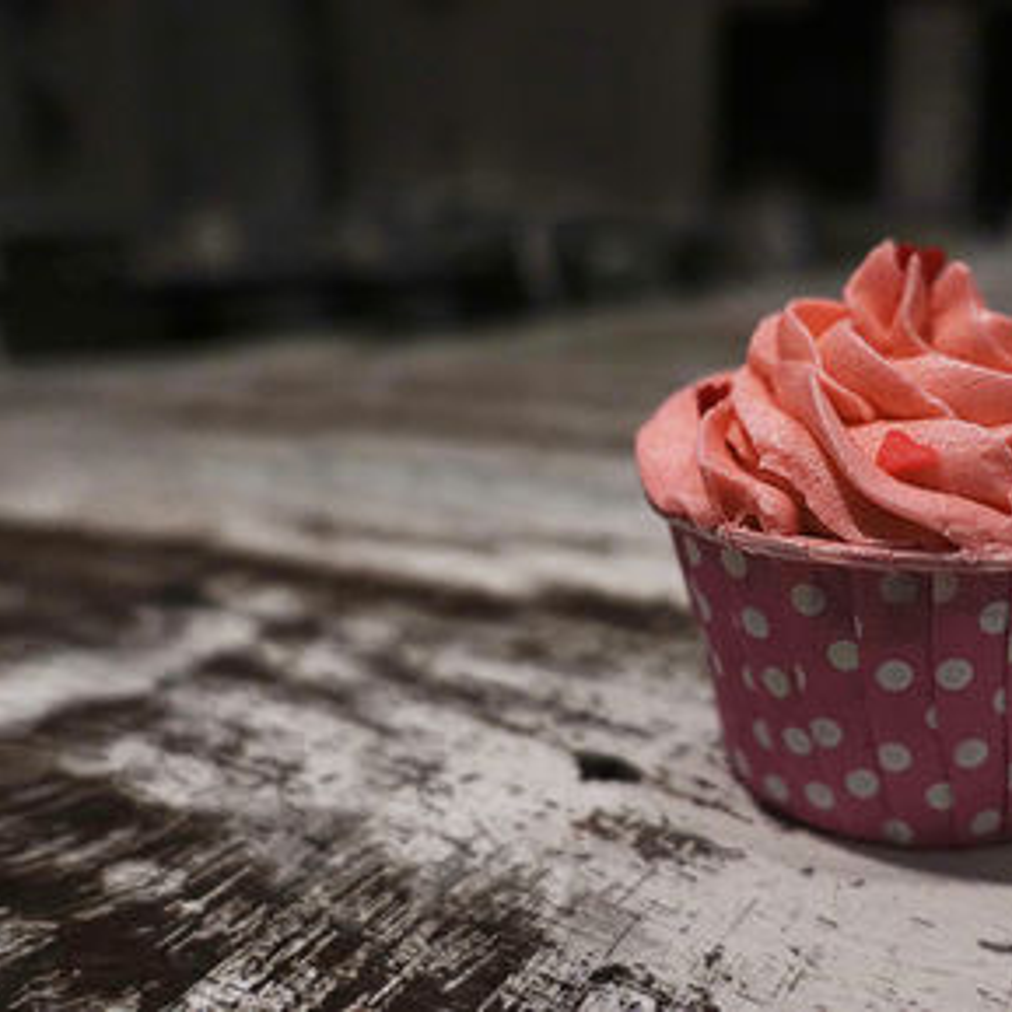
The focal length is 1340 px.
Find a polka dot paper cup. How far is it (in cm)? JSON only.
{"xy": [922, 674], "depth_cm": 16.5}
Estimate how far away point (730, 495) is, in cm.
16.6
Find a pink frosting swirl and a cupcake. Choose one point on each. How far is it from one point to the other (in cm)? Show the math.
Pink frosting swirl: at (919, 425), depth: about 16.4 cm
Cupcake: at (919, 551), depth: about 15.6 cm
Gap in the image plane: about 1.5 cm
Depth gap = 16.4 - 15.6 = 0.8 cm
Straight-line distance = sqrt(gap in the image plane^2 + depth gap^2) = sqrt(1.5^2 + 0.8^2) = 1.7 cm
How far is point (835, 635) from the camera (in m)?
0.166
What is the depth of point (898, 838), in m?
0.176
